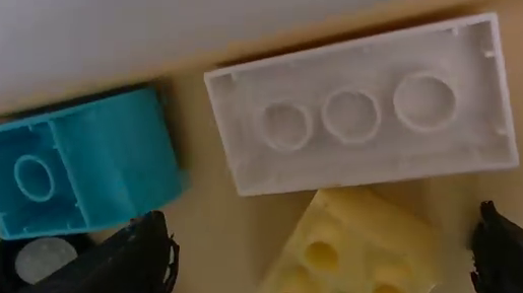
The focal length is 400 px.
Query: Please estimate the fingertips' distance from the pale yellow block. Report lengths in cm. Round it. Format: JSON
Result: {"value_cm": 1}
